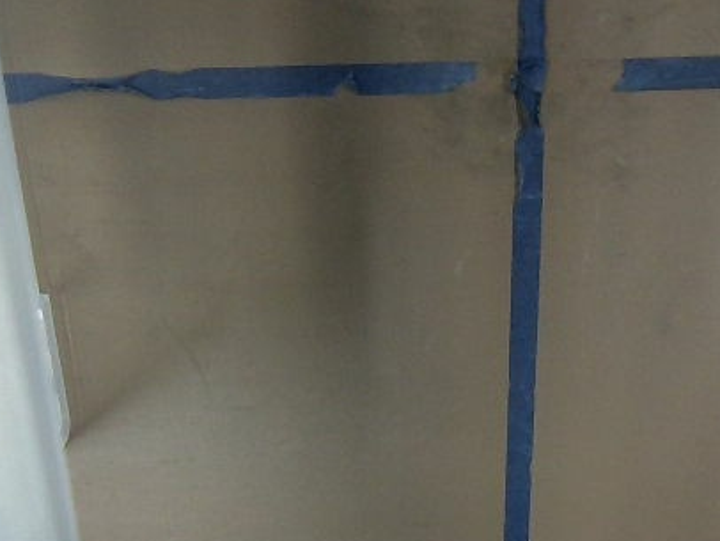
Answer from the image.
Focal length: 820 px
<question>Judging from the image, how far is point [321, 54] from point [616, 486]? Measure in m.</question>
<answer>0.196 m.</answer>
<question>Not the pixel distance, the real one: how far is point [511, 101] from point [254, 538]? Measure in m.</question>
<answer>0.205 m.</answer>
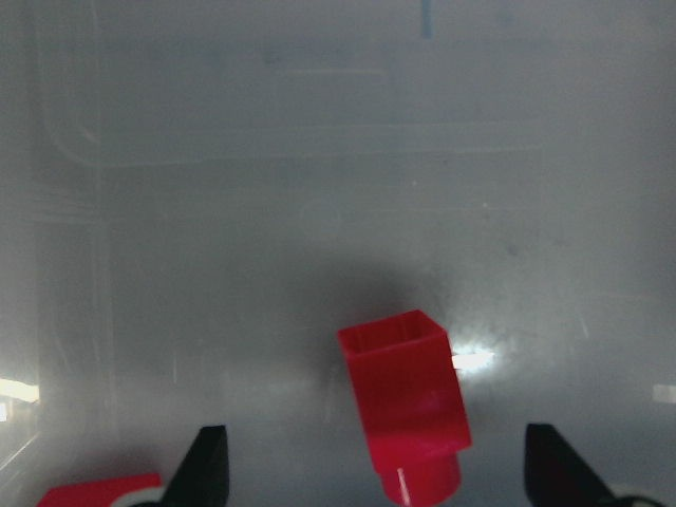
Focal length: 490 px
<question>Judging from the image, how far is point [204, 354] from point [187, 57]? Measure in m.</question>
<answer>0.101 m.</answer>
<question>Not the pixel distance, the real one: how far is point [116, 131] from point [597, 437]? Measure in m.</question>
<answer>0.212 m.</answer>
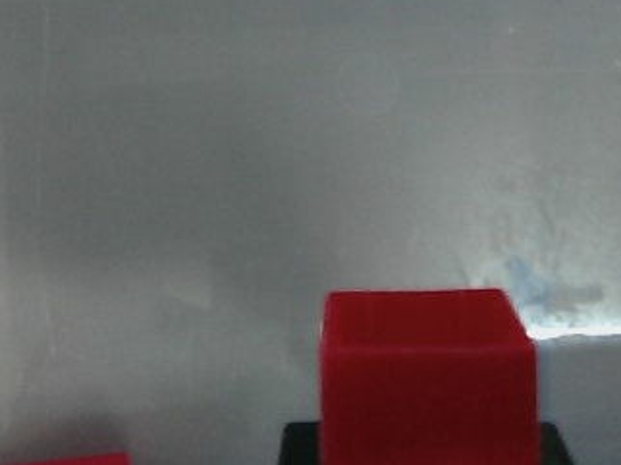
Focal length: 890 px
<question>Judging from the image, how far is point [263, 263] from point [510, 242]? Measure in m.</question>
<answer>0.060 m.</answer>
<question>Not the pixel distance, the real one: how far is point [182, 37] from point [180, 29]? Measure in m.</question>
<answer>0.002 m.</answer>
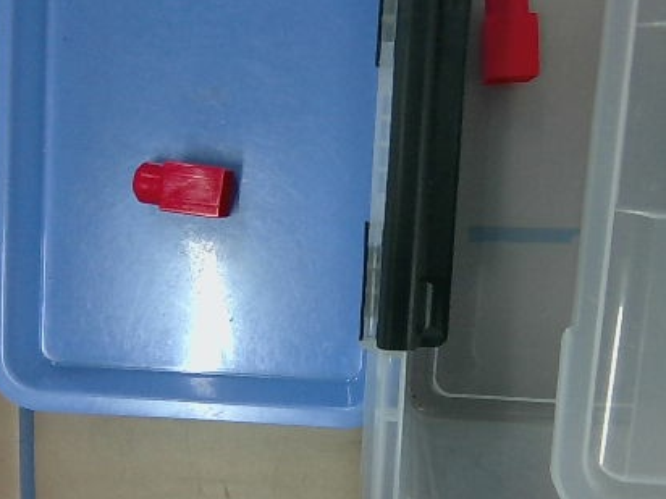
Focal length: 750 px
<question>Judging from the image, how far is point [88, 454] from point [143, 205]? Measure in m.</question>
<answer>0.171 m.</answer>
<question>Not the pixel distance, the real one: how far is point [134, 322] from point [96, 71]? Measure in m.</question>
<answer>0.163 m.</answer>
